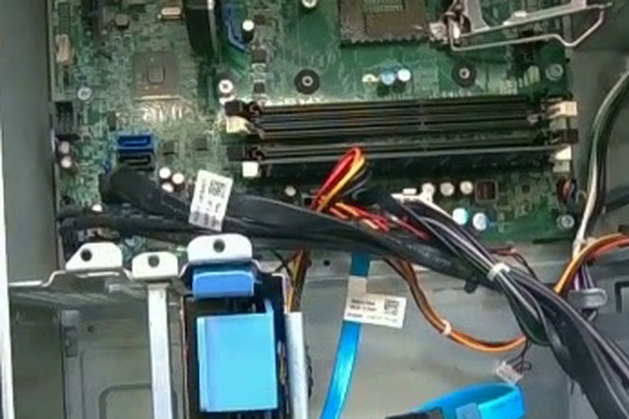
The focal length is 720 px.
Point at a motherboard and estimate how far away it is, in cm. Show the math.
Pixel: (247, 19)
Endpoints: (53, 56), (564, 56)
Apparent span = 564 - 53 = 511 px
Real span ≈ 24.1 cm
Distance from the camera = focal length · real span / apparent span = 720 · 24.1 / 511 = 34.0 cm
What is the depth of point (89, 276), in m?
0.204
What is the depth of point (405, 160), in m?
0.311
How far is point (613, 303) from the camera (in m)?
0.305
